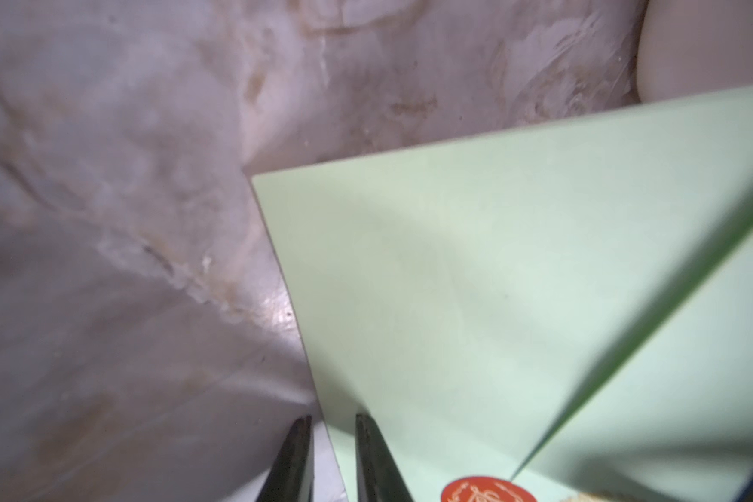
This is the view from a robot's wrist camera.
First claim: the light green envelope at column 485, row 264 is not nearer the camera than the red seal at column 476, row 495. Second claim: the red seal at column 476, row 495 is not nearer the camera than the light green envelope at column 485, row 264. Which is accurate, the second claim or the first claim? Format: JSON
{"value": "the second claim"}

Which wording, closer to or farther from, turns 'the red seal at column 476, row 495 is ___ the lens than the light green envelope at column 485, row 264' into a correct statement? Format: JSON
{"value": "farther from"}

